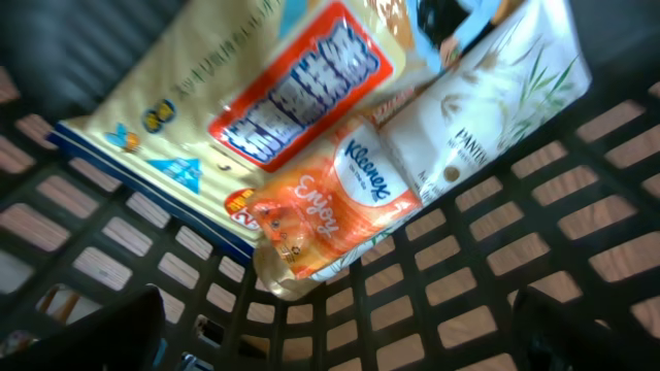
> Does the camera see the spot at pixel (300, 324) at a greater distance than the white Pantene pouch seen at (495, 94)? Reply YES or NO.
YES.
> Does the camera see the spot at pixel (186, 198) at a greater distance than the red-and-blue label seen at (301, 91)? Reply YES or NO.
YES.
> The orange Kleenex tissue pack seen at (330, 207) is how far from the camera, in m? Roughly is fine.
Estimated at 0.16 m.
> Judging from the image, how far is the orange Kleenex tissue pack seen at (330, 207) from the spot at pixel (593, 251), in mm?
Somewhere around 116 mm.
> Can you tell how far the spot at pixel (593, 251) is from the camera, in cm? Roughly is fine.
Its depth is about 14 cm.
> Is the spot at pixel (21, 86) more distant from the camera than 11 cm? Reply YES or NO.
YES.
